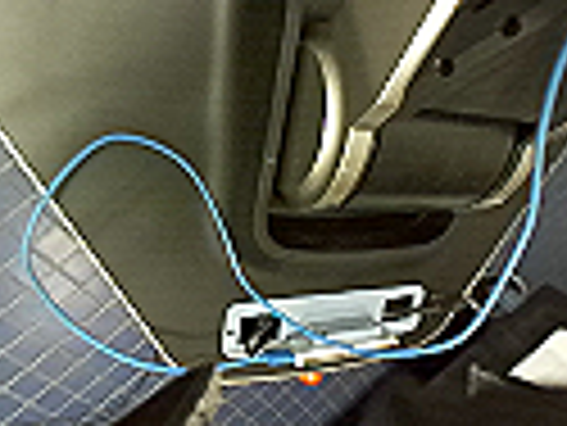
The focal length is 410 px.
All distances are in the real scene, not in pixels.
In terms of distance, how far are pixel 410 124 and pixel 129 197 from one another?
186mm

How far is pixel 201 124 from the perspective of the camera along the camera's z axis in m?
0.282

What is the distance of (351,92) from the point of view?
23.1 cm

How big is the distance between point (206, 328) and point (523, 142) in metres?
0.275

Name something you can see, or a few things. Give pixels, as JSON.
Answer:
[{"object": "blue cable", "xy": [120, 138]}]

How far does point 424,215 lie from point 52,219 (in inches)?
19.10

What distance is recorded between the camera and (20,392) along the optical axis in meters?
0.629

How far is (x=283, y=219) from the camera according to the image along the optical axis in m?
0.349

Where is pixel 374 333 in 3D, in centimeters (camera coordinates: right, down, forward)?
(8.2, 11.0, 37.3)

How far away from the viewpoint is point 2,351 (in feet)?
1.943

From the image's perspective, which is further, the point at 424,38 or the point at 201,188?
the point at 201,188

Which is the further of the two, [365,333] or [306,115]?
[365,333]

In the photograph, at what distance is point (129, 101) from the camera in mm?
259

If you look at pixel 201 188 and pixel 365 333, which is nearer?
pixel 201 188

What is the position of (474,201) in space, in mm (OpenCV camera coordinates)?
(144, -8, 317)

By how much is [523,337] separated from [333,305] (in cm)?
68.5

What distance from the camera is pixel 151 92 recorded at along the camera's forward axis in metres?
0.264

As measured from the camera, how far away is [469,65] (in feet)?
0.627
